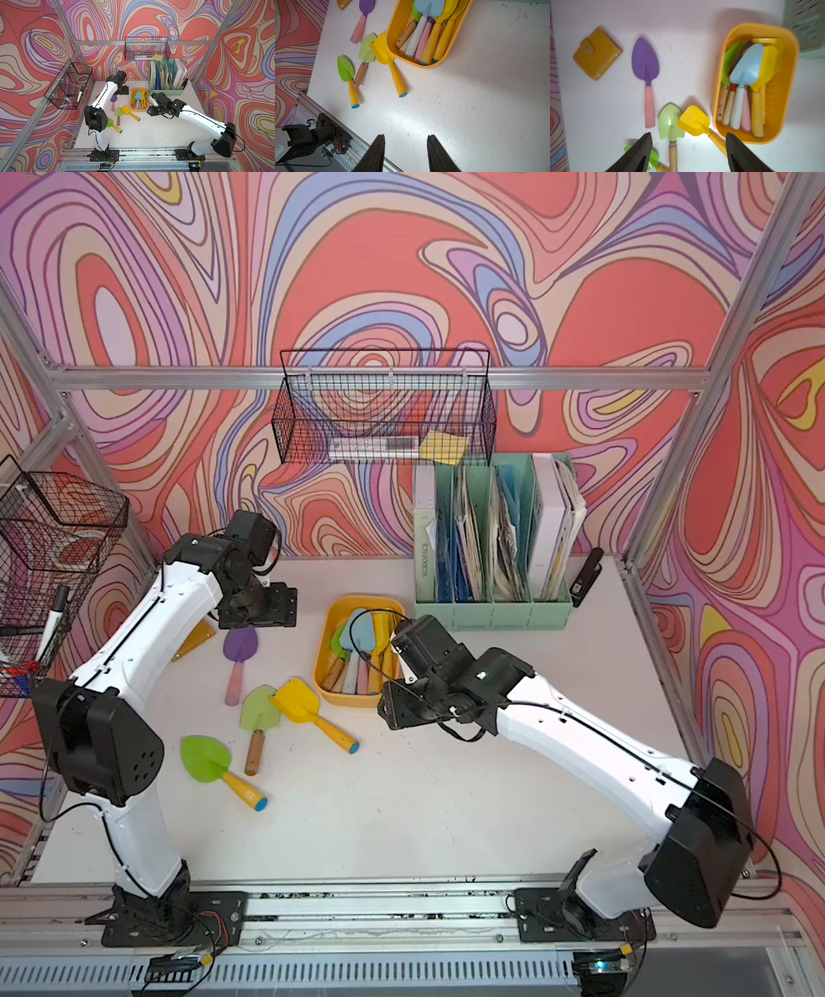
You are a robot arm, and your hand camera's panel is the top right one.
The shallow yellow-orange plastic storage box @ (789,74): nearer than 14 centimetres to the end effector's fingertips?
no
